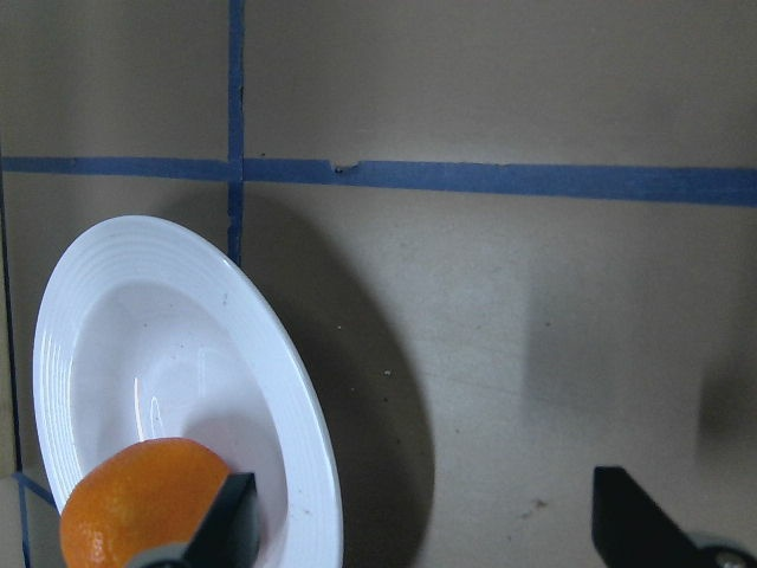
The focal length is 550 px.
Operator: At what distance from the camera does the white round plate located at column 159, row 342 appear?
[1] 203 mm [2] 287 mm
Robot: [2]
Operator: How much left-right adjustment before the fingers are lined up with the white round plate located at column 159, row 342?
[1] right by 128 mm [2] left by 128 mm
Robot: [2]
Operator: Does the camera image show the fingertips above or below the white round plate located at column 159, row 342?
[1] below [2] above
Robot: [1]
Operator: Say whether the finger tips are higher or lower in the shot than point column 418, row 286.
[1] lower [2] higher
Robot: [1]
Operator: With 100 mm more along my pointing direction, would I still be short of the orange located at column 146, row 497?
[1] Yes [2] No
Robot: [2]
